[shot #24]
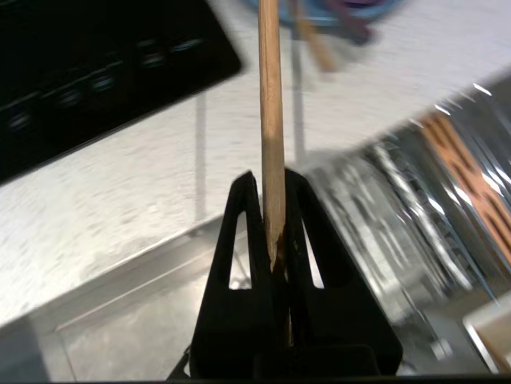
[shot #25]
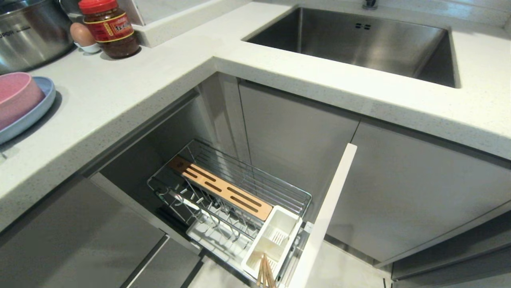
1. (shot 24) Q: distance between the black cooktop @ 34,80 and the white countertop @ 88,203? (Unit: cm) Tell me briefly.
11.9cm
